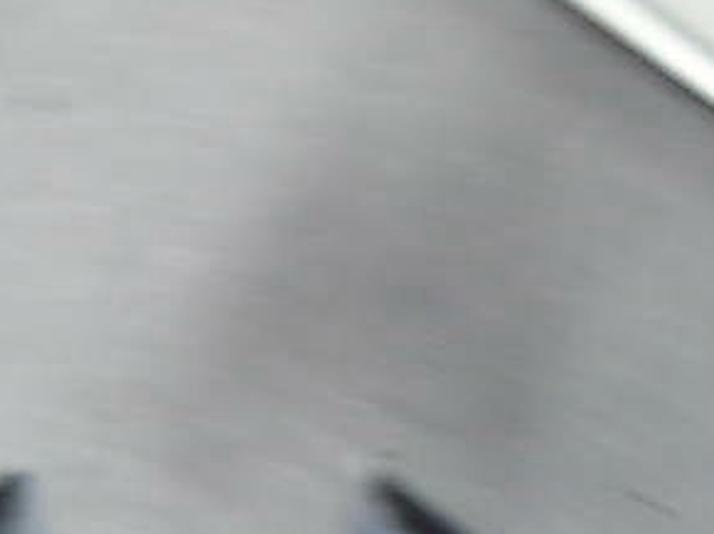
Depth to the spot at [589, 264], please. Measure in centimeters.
approx. 40cm
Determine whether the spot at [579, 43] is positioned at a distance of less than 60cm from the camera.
yes
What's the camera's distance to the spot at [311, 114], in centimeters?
approx. 36cm
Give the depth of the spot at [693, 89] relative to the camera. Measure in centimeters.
approx. 43cm
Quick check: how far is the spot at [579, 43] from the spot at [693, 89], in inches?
approx. 2in
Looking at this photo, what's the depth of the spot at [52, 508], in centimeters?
approx. 31cm
